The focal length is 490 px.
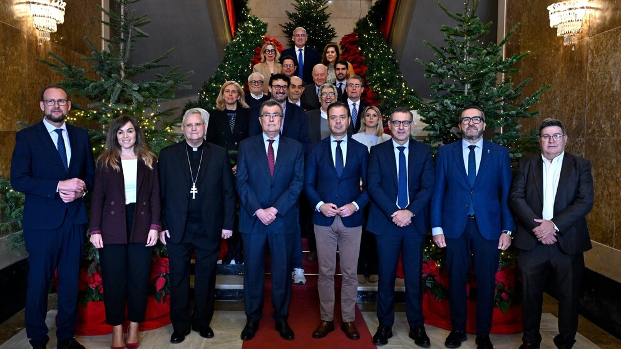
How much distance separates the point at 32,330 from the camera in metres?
3.51

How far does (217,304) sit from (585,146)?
3.92 m

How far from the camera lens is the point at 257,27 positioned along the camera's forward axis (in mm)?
10133

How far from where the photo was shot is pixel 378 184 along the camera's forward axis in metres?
3.85

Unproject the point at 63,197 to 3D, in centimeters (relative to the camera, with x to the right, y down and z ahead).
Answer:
(-174, 17, 347)

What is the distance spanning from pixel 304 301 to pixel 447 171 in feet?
6.18

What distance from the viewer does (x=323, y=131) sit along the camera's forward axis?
203 inches

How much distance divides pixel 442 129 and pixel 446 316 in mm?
1635

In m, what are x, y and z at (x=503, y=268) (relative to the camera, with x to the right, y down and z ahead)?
(1.66, 0.81, 4.24)

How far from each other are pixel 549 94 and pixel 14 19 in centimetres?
552

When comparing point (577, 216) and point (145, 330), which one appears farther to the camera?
point (145, 330)

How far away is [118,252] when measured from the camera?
362cm

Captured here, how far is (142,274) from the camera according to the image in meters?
3.70

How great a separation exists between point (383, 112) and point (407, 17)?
6.85ft

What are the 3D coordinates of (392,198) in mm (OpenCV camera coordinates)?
(637, 188, 3834)

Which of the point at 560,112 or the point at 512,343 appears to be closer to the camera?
the point at 512,343

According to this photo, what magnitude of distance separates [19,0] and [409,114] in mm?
3771

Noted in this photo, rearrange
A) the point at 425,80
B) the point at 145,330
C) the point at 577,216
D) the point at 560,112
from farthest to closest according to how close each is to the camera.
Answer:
the point at 425,80 > the point at 560,112 > the point at 145,330 > the point at 577,216

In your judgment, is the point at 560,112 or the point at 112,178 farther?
the point at 560,112

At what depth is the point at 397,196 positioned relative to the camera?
3.84 m

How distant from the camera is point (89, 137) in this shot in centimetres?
385

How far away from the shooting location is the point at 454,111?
4.20m

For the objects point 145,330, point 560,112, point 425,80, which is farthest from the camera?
point 425,80
